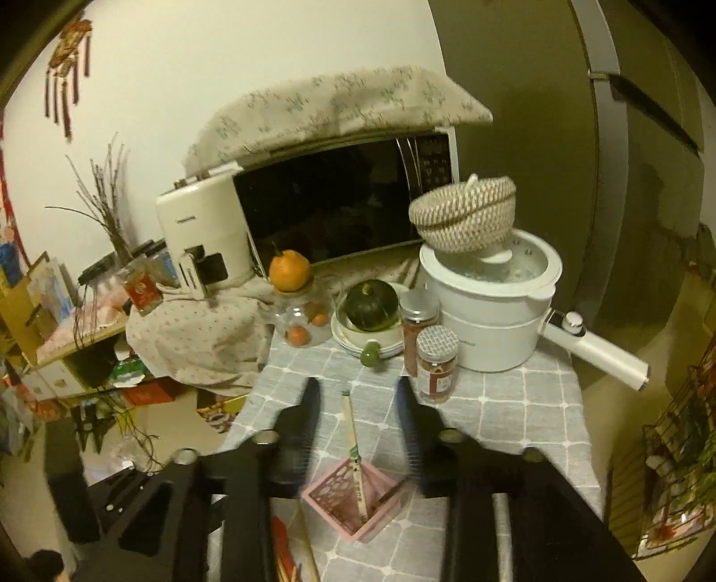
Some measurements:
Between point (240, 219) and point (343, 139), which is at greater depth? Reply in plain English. Of the pair point (240, 219) and point (343, 139), the one farther out is point (240, 219).
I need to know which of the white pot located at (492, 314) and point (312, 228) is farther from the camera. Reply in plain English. Between the white pot located at (492, 314) and point (312, 228), the greater distance from the camera belongs to point (312, 228).
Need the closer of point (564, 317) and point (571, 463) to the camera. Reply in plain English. The nearer to the camera, of point (564, 317) and point (571, 463), is point (571, 463).
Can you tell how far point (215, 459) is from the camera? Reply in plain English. Seen from the camera, point (215, 459) lies at a depth of 7.1 centimetres.
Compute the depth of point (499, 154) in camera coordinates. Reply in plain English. Seen from the camera, point (499, 154) lies at a depth of 55.9 centimetres.
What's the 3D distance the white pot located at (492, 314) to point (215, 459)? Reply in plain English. From the white pot located at (492, 314) to point (215, 459) it is 35.1 centimetres.
